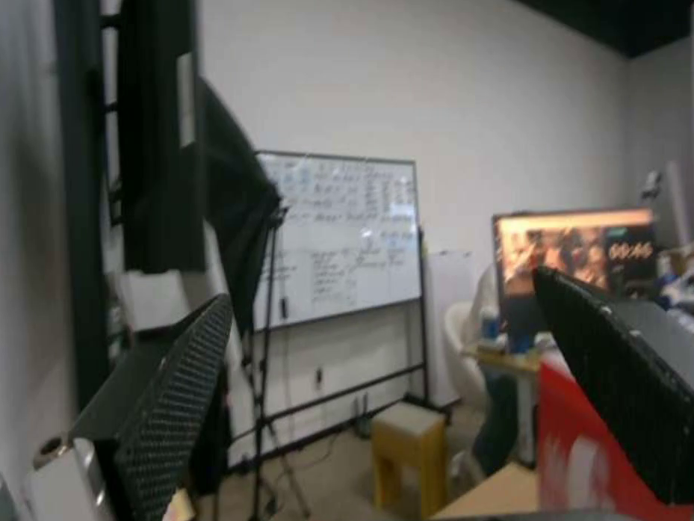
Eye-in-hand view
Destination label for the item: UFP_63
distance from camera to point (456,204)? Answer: The depth is 3.36 meters.
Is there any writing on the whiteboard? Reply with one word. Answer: Yes
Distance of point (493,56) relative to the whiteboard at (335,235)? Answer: Around 2.37 meters, point to point.
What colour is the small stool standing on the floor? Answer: The stool is yellow with a paler top.
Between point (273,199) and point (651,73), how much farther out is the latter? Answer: Point (651,73) sits 3.41 meters further back.
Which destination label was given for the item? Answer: The destination label is UFP_63.
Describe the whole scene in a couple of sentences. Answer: This is a slightly blurry view of an indoor workspace with pale walls, a board on a dark stand, a tripod and a stool. On the right, a lit screen stands near a cluttered table, and dark gripper fingers show at both sides of the view.
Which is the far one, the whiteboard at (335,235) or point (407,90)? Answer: Point (407,90) is more distant.
